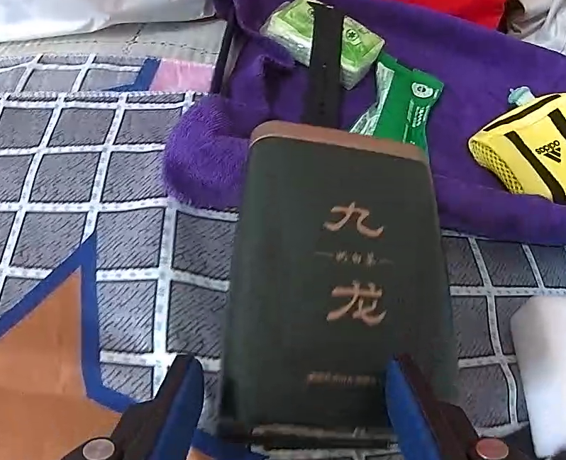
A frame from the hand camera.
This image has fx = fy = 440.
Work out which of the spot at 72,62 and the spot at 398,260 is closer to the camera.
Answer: Of the spot at 72,62 and the spot at 398,260, the lower depth value goes to the spot at 398,260.
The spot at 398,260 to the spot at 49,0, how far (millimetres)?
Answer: Between the spot at 398,260 and the spot at 49,0, the distance is 283 mm.
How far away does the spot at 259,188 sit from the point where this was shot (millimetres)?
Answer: In this image, the depth of the spot at 259,188 is roughly 159 mm.
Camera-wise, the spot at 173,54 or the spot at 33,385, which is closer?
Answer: Comparing the spot at 173,54 with the spot at 33,385, the nearer to the camera is the spot at 33,385.
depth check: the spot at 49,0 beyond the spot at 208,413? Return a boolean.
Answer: true
